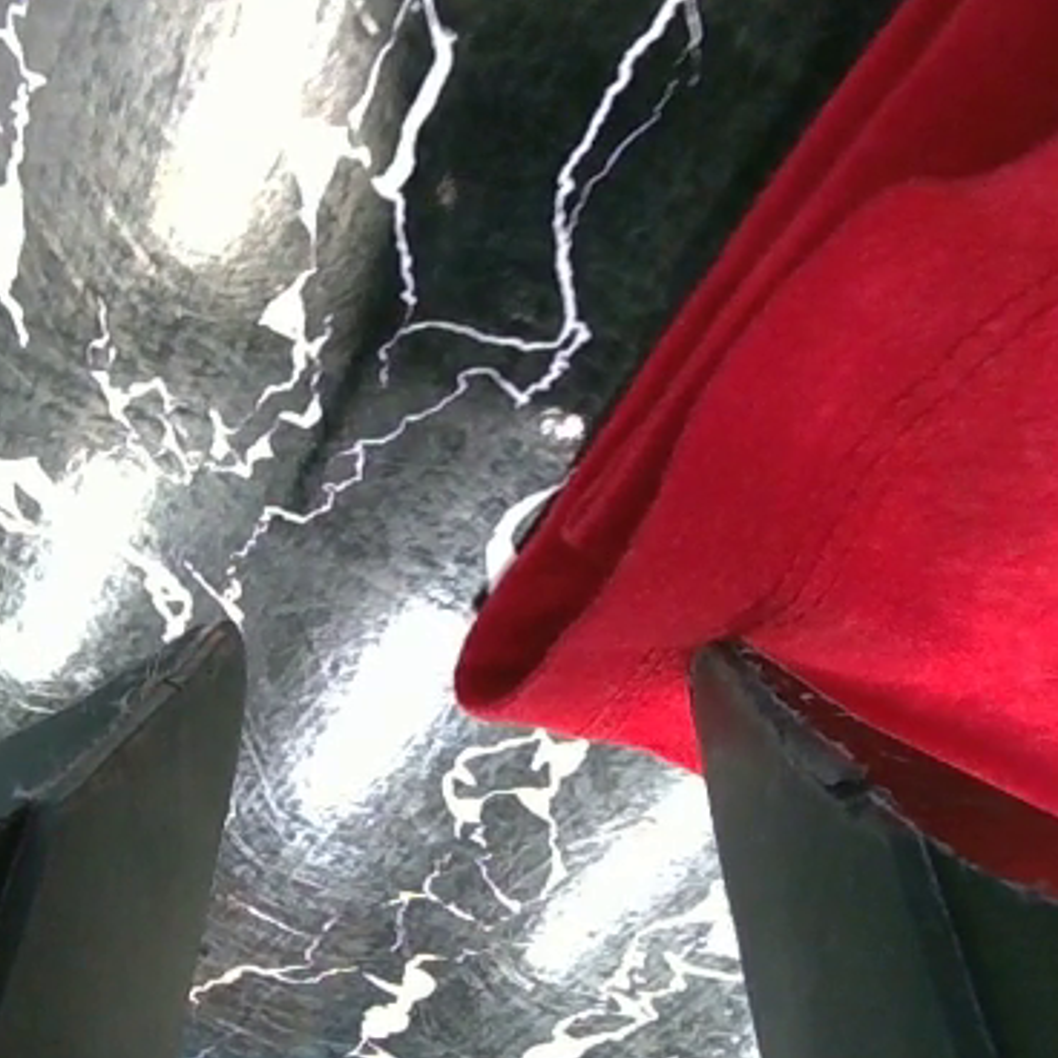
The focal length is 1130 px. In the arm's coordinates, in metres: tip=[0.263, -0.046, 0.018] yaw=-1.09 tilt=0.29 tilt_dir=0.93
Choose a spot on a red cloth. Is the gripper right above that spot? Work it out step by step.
Red cloth: pixel (1010, 435)
Spot straight below the gripper: (472, 642)
Gap right in the image ≈ 0.059 m
Gap up in the image ≈ 0.039 m
Image right, in the arm's axes = (cos(yaw), sin(yaw)) = (cos(-1.09), sin(-1.09)) = (0.462, -0.887)
Image up, in the arm's axes = (-sin(yaw), cos(yaw)) = (0.887, 0.462)
Move = gap right × image right + gap up × image up = 0.059 × (0.462, -0.887) + 0.039 × (0.887, 0.462) = (0.062, -0.034) m
Target = tip + move = (0.263, -0.046) + (0.062, -0.034) = (0.325, -0.080) m
Length of the move = √(0.062² + (-0.034)²) = 0.071 m
Lined up (within 0.02 m)? 0.071 ≥ 0.02, so no
